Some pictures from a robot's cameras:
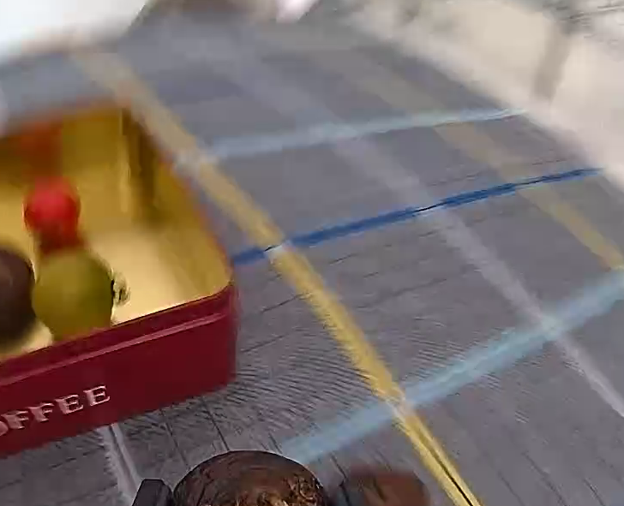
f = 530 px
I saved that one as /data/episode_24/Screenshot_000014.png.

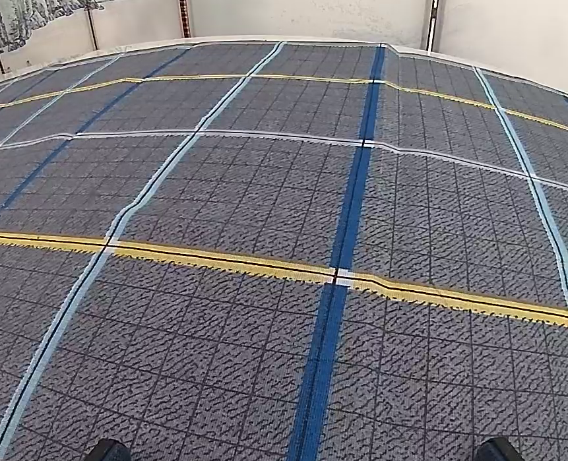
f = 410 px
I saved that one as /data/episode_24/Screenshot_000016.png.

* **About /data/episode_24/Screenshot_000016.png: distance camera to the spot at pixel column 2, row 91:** 0.46 meters
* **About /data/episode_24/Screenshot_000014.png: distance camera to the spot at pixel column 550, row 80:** 1.04 meters
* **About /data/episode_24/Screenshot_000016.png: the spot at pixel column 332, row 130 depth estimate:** 0.24 meters
